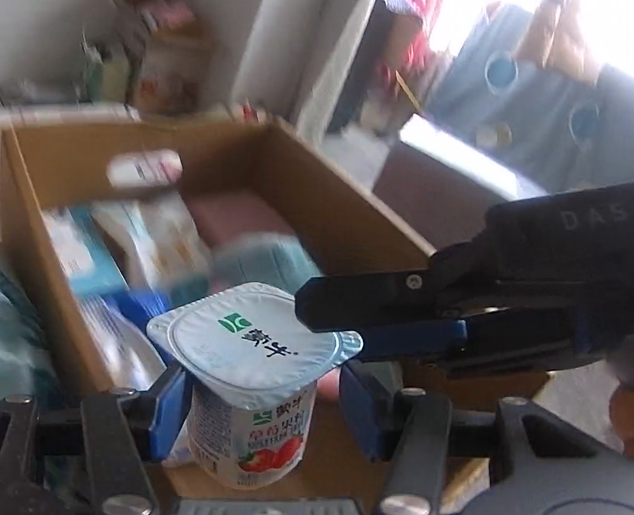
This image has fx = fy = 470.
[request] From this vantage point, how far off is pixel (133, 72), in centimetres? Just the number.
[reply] 160.6
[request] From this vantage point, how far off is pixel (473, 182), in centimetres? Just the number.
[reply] 125.2
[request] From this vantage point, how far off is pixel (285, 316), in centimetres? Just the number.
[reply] 14.9
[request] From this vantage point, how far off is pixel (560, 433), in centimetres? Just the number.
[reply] 7.9
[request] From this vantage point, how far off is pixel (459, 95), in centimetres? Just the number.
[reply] 234.8
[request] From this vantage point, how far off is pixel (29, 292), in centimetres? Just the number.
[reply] 23.7
